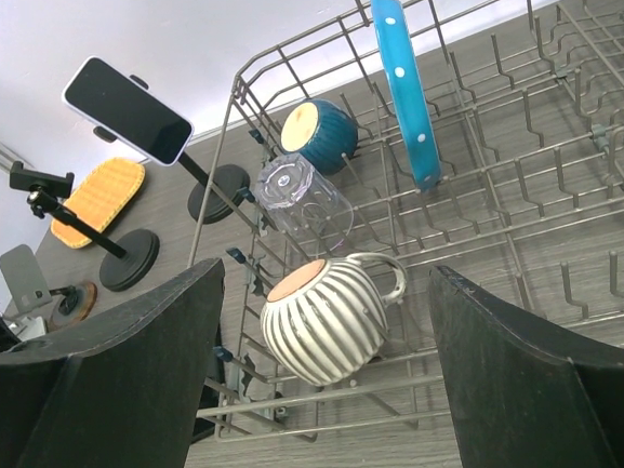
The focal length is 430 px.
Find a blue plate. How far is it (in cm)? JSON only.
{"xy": [388, 14], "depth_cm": 34.7}
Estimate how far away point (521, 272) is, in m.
0.391
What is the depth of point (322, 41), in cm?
55.3
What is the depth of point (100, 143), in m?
0.884
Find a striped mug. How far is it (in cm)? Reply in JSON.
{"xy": [323, 322], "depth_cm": 30.4}
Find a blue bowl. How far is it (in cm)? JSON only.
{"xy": [319, 131], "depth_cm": 46.3}
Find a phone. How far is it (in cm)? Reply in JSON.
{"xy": [100, 93], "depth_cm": 50.8}
